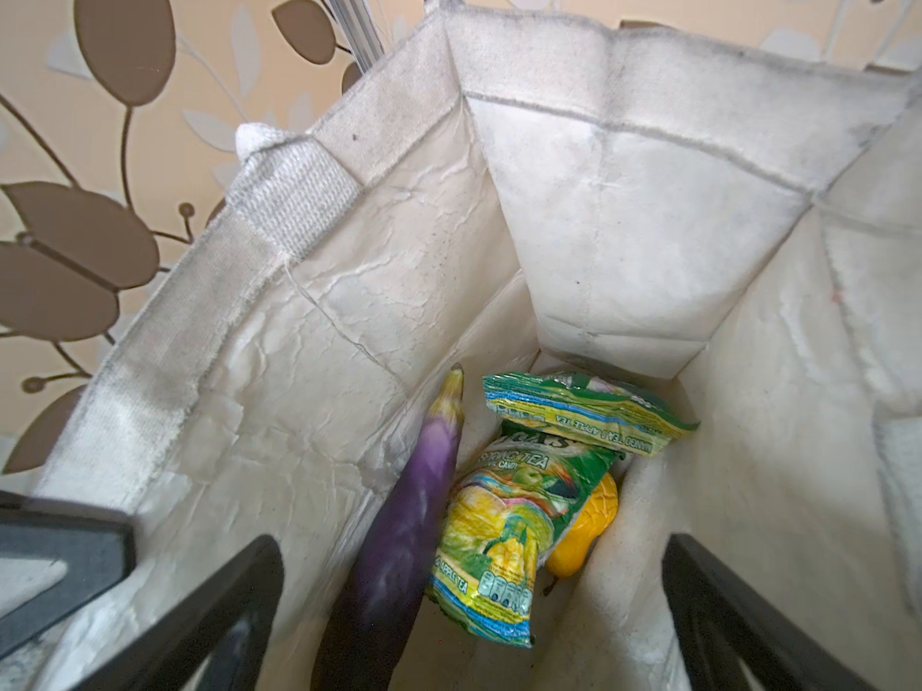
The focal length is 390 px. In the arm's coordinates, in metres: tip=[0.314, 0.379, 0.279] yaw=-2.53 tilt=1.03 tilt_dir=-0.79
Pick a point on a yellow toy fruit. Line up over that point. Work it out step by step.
Yellow toy fruit: pixel (590, 527)
Going straight down, the gripper lands at: (540, 572)
Offset right in the image ≈ 0.030 m
Offset up in the image ≈ 0.028 m
Image right, in the arm's axes = (cos(yaw), sin(yaw)) = (cos(-2.53), sin(-2.53)) = (-0.819, -0.574)
Image up, in the arm's axes = (-sin(yaw), cos(yaw)) = (0.574, -0.819)
Move = offset right · image right + offset up · image up = 0.030 · (-0.819, -0.574) + 0.028 · (0.574, -0.819) = (-0.008, -0.040) m
Goal = tip + move = (0.314, 0.379) + (-0.008, -0.040) = (0.306, 0.339) m
Distance to move = √((-0.008)² + (-0.040)²) = 0.041 m
Lined up to begin with (within 0.02 m)? 0.041 ≥ 0.02, so no
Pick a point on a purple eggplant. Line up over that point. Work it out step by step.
Purple eggplant: pixel (413, 502)
Going straight down, the gripper lands at: (540, 572)
Offset right in the image ≈ -0.079 m
Offset up in the image ≈ 0.037 m
Image right, in the arm's axes = (cos(yaw), sin(yaw)) = (cos(-2.53), sin(-2.53)) = (-0.819, -0.574)
Image up, in the arm's axes = (-sin(yaw), cos(yaw)) = (0.574, -0.819)
Move = offset right · image right + offset up · image up = -0.079 · (-0.819, -0.574) + 0.037 · (0.574, -0.819) = (0.086, 0.015) m
Goal = tip + move = (0.314, 0.379) + (0.086, 0.015) = (0.400, 0.394) m
Distance to move = √(0.086² + 0.015²) = 0.087 m
Lined up to begin with (within 0.02 m)? 0.087 ≥ 0.02, so no
